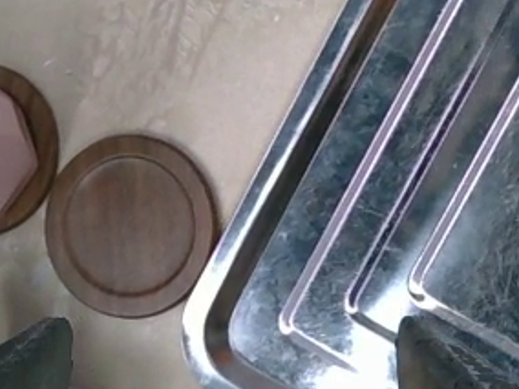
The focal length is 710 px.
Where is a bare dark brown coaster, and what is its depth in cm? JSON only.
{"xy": [130, 223], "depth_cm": 34.9}
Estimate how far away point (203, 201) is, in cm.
34.0
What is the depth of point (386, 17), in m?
0.328
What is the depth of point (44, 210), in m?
0.364
